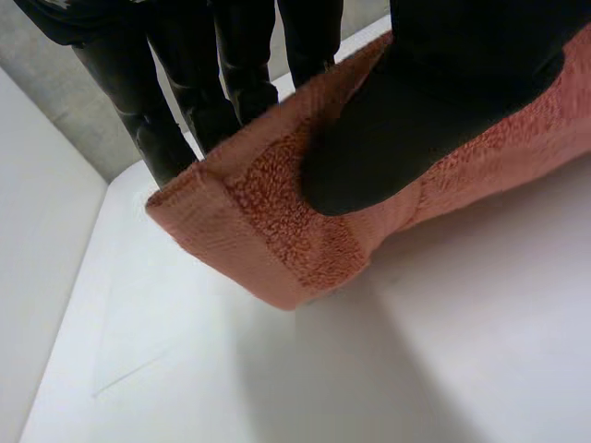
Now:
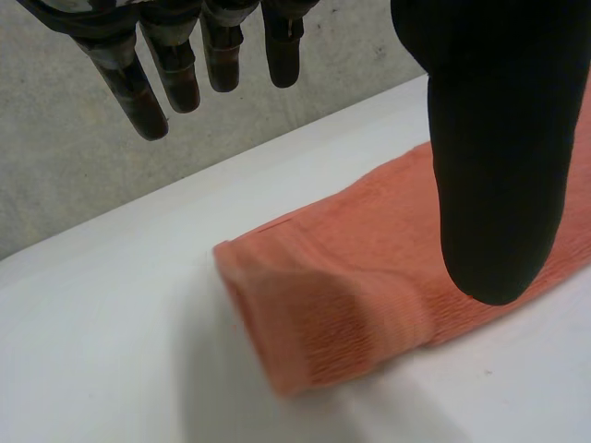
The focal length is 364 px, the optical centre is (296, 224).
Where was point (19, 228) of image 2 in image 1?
[127, 147]
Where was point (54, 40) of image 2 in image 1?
out of view
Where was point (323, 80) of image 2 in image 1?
out of view
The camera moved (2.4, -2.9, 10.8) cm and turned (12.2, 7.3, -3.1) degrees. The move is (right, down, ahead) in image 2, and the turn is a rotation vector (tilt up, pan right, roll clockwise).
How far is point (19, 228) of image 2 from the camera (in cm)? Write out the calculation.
Same point in image 1: (127, 147)
Lens distortion: small
With the camera's turn undone = (127, 147) rotated by (-12.2, -7.3, 3.1) degrees = (75, 212)
Parallax in x = 75 - 19 = 56 px
Pixels from centre = 75 - 296 = -221 px
Depth = (focal length × move right - pixels from centre × move ahead) / parallax = (364 × 2.4 - (-221) × 10.8) / 56 = (873.6 - (-2386.8)) / 56 = 3260.4 / 56 = 58.2 cm
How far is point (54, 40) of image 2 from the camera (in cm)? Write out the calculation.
Same point in image 1: out of view, so can't triangulate
Depth by eye ≈ 51.0 cm
